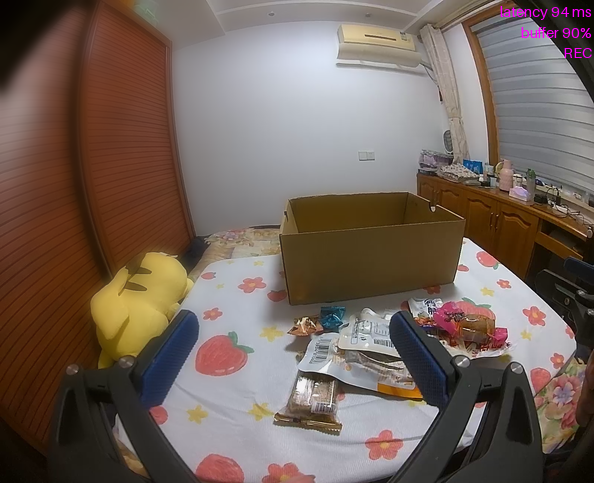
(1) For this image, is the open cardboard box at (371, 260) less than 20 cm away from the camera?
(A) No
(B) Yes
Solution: A
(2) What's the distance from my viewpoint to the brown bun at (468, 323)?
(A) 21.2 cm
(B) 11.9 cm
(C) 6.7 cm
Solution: A
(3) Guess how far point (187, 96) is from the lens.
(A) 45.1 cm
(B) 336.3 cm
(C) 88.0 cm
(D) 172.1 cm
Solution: D
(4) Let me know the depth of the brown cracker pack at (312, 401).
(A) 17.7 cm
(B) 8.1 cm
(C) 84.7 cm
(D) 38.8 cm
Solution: A
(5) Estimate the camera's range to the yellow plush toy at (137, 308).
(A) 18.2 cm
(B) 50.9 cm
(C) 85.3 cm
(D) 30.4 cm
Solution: B
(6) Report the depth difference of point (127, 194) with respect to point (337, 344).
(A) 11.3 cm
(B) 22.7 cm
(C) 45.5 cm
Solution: C
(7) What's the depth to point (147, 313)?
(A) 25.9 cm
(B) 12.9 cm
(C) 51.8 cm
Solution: C
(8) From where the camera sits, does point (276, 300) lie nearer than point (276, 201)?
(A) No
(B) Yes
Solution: B
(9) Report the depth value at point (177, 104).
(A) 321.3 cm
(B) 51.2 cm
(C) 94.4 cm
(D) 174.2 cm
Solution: D
